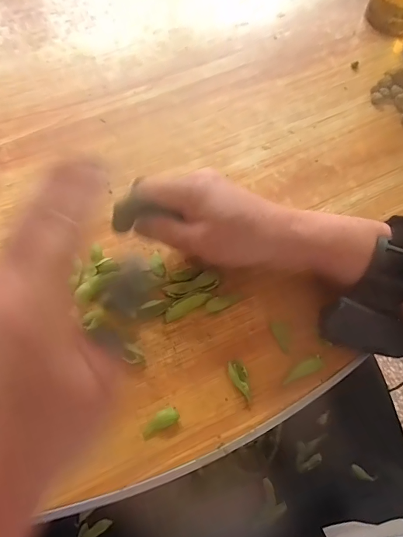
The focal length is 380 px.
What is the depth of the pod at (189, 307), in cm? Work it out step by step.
Endpoints: (164, 319), (210, 293)
Real size: about 4.3 cm
Size in pixels = sqrt((210 - 164)^2 + (319 - 293)^2) = 53 px
Depth = focal length * real size / size in pixels = 380 * 4.3 / 53 = 30.8 cm
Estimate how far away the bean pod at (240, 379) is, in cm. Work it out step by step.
Endpoints: (233, 360), (248, 402)
Real size: about 3.4 cm
Size in pixels = sqrt((248 - 233)^2 + (402 - 360)^2) = 45 px
Depth = focal length * real size / size in pixels = 380 * 3.4 / 45 = 28.7 cm
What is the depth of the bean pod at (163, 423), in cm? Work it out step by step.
Endpoints: (142, 433), (179, 414)
Real size: about 3.1 cm
Size in pixels = sqrt((179 - 142)^2 + (433 - 414)^2) = 42 px
Depth = focal length * real size / size in pixels = 380 * 3.1 / 42 = 28.0 cm
